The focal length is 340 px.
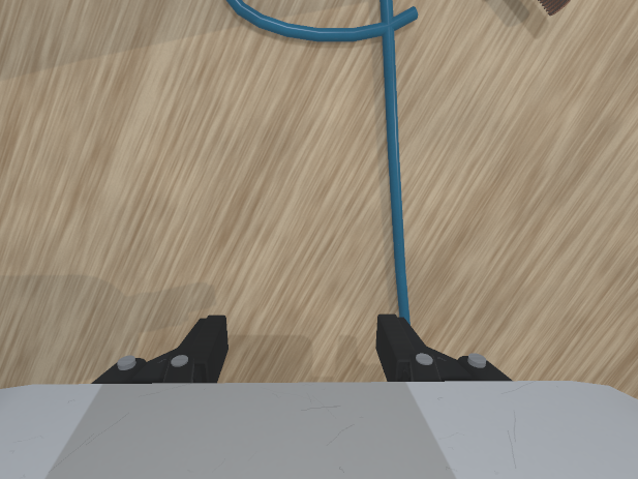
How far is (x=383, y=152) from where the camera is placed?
0.596 ft

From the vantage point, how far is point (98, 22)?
15.3 centimetres

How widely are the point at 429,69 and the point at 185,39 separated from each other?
123mm

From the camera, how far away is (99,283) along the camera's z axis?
18.6cm

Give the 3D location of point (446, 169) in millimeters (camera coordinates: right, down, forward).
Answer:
(70, -39, 187)

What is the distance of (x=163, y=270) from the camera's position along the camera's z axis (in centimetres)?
18.8

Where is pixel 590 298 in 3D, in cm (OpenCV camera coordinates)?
(16.8, 3.6, 21.7)

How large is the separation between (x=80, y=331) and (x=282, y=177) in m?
0.150

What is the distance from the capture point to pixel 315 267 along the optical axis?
195 millimetres

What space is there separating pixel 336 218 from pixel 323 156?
0.115 ft

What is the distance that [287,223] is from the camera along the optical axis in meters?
0.187

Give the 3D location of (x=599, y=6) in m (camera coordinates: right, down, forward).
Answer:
(0.141, -0.117, 0.173)

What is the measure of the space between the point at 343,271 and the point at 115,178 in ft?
0.442

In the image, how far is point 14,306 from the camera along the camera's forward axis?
0.185 metres

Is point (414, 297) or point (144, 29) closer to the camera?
point (144, 29)

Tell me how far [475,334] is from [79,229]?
0.240m

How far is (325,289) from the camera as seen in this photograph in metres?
0.199

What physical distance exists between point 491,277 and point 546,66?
117mm

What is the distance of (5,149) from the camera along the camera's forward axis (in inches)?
6.44
